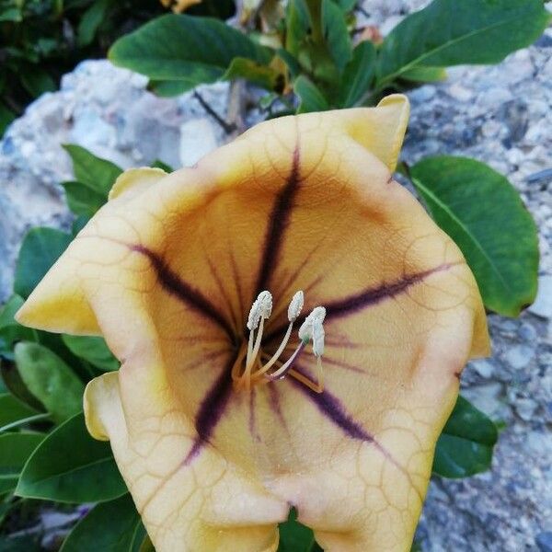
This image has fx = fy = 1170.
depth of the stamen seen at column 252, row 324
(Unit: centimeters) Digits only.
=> 45
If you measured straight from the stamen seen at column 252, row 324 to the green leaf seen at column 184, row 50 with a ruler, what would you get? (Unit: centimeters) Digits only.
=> 22
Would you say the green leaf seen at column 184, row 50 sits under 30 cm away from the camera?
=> No.
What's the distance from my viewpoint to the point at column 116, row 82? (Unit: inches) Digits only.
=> 27
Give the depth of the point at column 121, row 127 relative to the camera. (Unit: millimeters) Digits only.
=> 666
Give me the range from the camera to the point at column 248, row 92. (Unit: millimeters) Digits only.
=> 669
